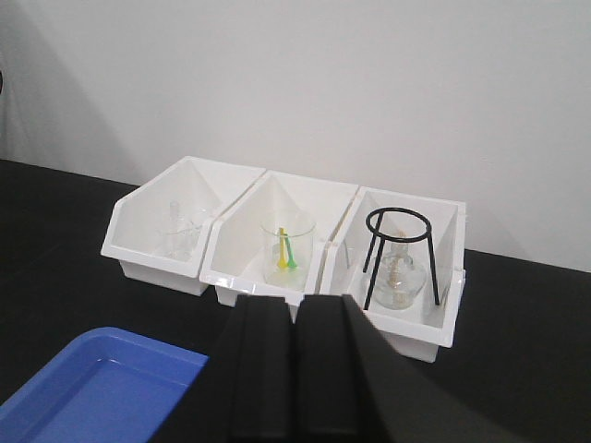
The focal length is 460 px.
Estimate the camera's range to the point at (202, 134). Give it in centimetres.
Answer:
84.0 centimetres
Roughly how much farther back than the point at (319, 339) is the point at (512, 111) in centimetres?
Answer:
54.0 centimetres
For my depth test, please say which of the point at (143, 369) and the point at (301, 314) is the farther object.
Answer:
the point at (143, 369)
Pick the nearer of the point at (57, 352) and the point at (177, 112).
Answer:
the point at (57, 352)
